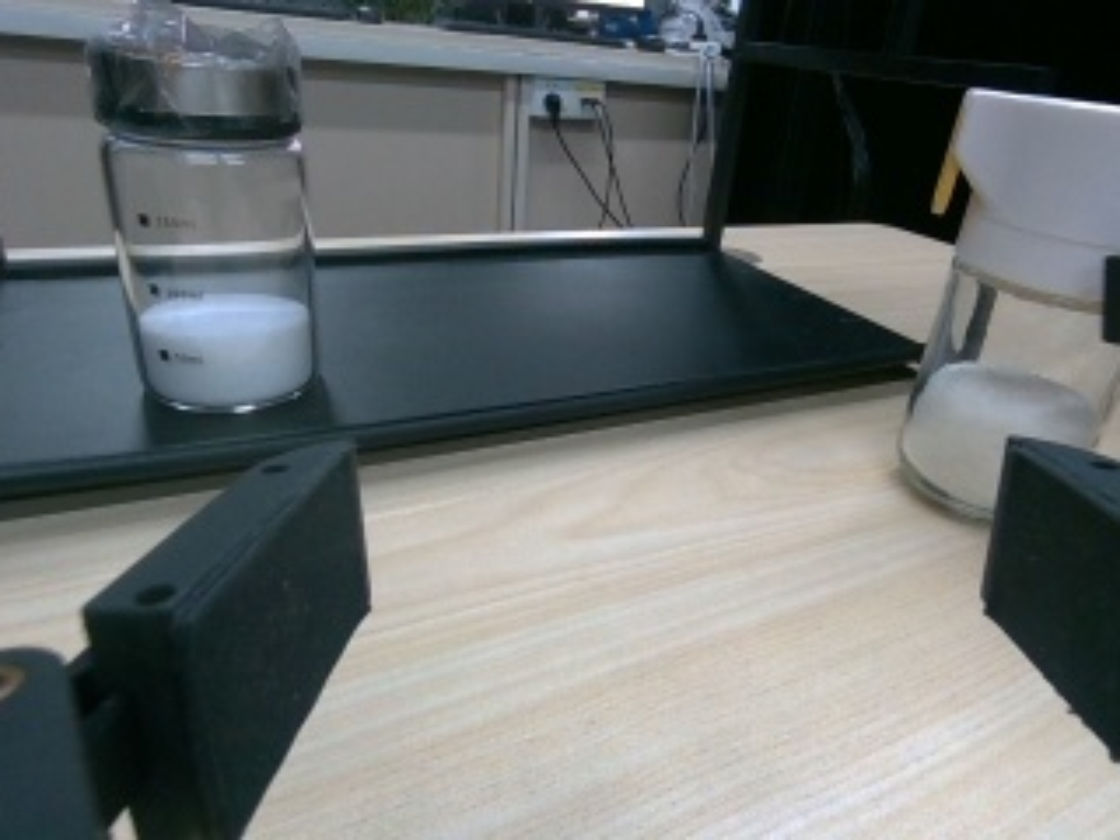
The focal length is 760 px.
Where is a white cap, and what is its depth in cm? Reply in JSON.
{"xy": [1097, 180], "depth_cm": 19.5}
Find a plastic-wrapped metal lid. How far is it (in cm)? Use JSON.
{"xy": [190, 78], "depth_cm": 20.4}
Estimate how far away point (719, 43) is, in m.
1.825
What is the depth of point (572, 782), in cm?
15.1
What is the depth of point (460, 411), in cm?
25.5
